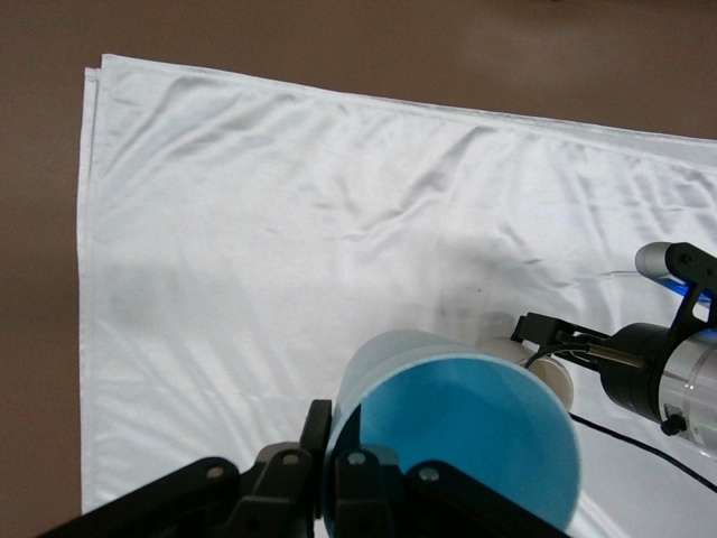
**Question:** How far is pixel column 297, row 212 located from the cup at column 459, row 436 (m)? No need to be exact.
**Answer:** about 0.33 meters

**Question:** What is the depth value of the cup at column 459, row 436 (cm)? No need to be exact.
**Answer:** about 20 centimeters

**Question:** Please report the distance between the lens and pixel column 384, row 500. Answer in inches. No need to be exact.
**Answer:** about 4 inches

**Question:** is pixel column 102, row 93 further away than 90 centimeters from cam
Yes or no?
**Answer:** no

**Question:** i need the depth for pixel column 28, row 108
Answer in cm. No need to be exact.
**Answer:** about 42 centimeters

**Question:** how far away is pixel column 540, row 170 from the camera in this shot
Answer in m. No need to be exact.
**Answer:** about 0.51 meters

